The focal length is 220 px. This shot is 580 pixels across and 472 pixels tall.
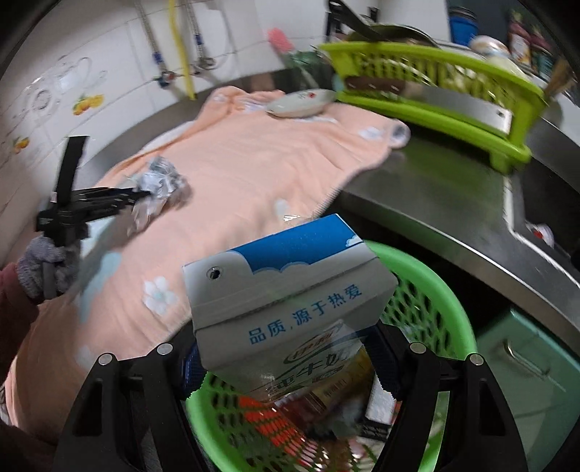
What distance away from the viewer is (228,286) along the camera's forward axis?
0.07m

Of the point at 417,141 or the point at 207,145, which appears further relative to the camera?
the point at 207,145

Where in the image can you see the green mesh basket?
[428,301]

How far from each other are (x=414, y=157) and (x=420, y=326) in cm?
24.1

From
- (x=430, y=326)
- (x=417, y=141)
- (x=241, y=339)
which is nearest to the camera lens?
(x=241, y=339)

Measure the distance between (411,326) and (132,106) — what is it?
80.5cm

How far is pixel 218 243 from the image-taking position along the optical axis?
9.29 inches

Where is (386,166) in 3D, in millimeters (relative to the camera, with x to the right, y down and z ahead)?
(134, -111, 273)

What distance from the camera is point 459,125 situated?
230 millimetres

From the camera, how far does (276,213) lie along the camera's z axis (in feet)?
0.88

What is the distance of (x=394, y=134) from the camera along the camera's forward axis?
288 mm

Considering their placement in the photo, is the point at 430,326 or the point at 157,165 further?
the point at 157,165

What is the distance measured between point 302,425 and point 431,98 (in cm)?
49.9

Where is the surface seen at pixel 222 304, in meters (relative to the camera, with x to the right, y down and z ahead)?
(-0.020, 0.017, 0.063)

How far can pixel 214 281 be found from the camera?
0.222 feet

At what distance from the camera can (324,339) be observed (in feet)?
0.24

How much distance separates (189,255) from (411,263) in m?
0.23

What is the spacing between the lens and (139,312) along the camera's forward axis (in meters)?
0.19
